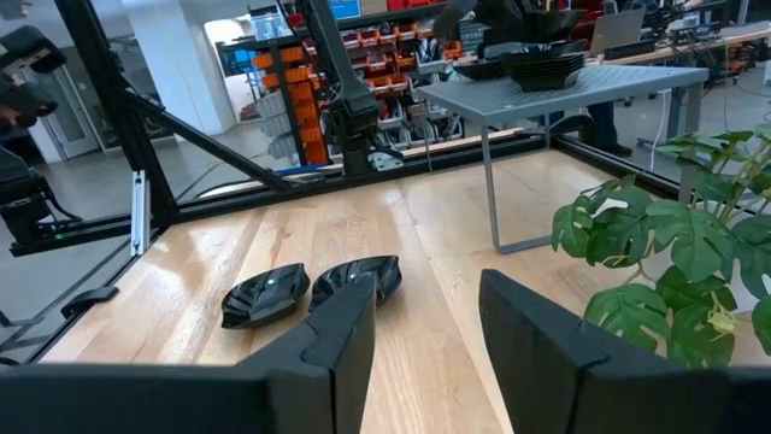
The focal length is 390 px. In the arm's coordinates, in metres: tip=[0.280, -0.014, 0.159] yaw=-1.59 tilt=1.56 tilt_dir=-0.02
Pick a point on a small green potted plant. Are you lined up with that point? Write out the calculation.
Small green potted plant: pixel (694, 245)
Going straight down, the gripper lands: below the picture
Gap right in the picture: about 0.162 m
Gap up in the picture: about 0.111 m
Picture right, in the arm's axes = (cos(yaw), sin(yaw)) = (cos(-1.59), sin(-1.59)) = (-0.019, -1.000)
Picture up, in the arm's axes = (-sin(yaw), cos(yaw)) = (1.000, -0.019)
Move = gap right * picture right + gap up * picture up = 0.162 * (-0.019, -1.000) + 0.111 * (1.000, -0.019) = (0.108, -0.164) m
New position = tip + move = (0.280, -0.014) + (0.108, -0.164) = (0.388, -0.178) m
Distance to move = sqrt(0.108^2 + (-0.164)^2) = 0.196 m
Lined up (within 0.02 m)? 0.196 >= 0.02, so no
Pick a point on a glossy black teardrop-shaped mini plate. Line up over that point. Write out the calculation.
Glossy black teardrop-shaped mini plate: pixel (260, 300)
Going straight down, the gripper lands: below the picture
Gap right in the picture: about -0.156 m
Gap up in the picture: about 0.228 m
Picture right, in the arm's axes = (cos(yaw), sin(yaw)) = (cos(-1.59), sin(-1.59)) = (-0.019, -1.000)
Picture up, in the arm's axes = (-sin(yaw), cos(yaw)) = (1.000, -0.019)
Move = gap right * picture right + gap up * picture up = -0.156 * (-0.019, -1.000) + 0.228 * (1.000, -0.019) = (0.231, 0.152) m
New position = tip + move = (0.280, -0.014) + (0.231, 0.152) = (0.511, 0.138) m
Distance to move = sqrt(0.231^2 + 0.152^2) = 0.277 m
Lined up already (within 0.02 m)? 0.277 >= 0.02, so no
